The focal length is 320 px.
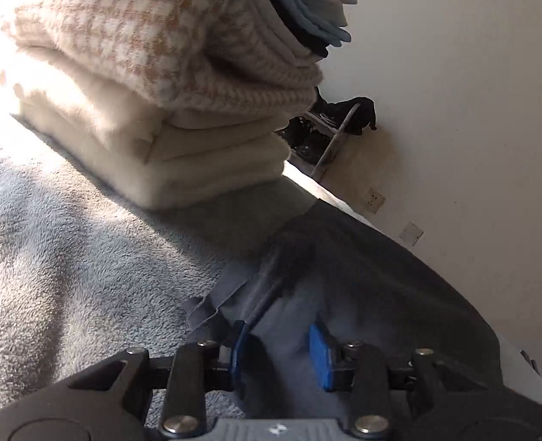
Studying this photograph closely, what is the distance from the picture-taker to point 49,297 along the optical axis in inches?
4.63

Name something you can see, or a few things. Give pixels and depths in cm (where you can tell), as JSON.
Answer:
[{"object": "pale wall", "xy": [490, 110], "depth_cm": 100.5}, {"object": "wire shoe rack", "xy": [330, 132]}, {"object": "folded dark grey garment", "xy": [382, 288]}]

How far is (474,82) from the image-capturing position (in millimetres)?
1006

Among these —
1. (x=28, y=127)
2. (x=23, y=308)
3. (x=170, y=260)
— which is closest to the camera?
(x=23, y=308)

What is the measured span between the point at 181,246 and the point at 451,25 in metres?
1.383

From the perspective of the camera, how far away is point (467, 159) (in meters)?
1.088

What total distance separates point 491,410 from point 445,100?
4.302 ft

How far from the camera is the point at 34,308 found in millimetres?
109

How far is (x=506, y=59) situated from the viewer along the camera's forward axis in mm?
923

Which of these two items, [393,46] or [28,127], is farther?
[393,46]

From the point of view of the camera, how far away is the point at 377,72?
115.1 cm

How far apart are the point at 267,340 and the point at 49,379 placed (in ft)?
0.333

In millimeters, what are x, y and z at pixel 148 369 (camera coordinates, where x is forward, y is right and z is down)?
(87, -38, 45)

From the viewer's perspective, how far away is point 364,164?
4.129ft

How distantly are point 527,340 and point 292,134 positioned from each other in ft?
4.779

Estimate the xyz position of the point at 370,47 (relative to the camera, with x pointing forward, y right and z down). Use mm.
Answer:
(1138, 396, -713)

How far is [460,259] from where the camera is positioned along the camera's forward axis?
3.881 feet

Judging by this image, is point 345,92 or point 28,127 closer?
point 28,127
